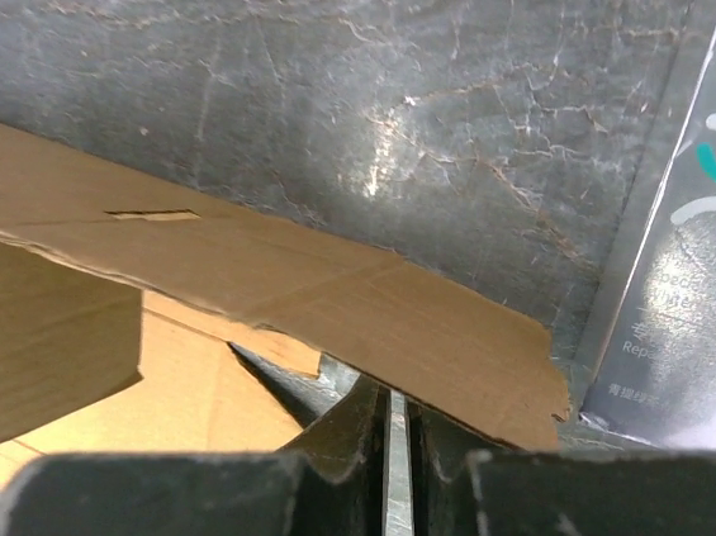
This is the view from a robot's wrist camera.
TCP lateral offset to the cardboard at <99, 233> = left by 2.3 in
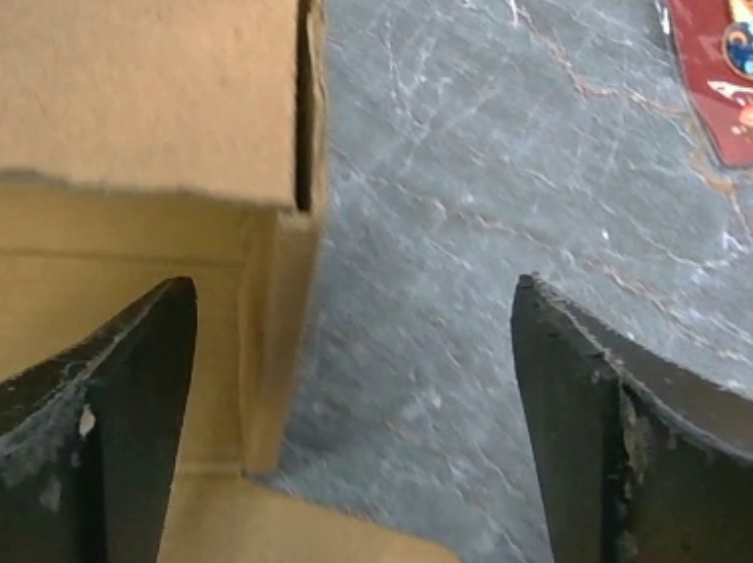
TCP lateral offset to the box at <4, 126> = left by 1.6 in
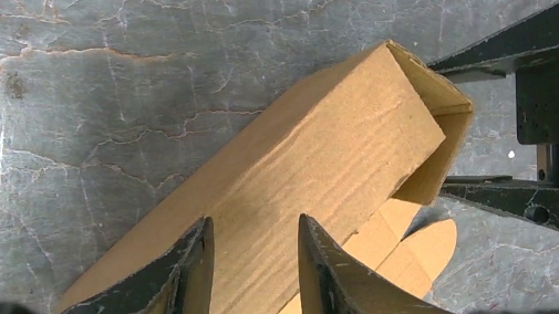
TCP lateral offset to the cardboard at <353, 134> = right by 1.5 in
